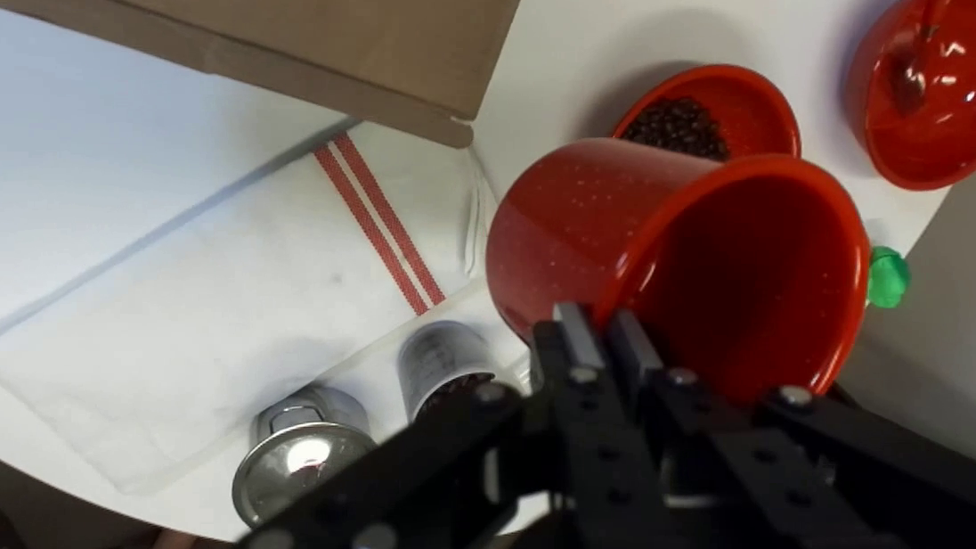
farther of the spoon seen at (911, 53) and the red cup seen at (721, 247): the spoon
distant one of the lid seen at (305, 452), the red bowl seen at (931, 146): the red bowl
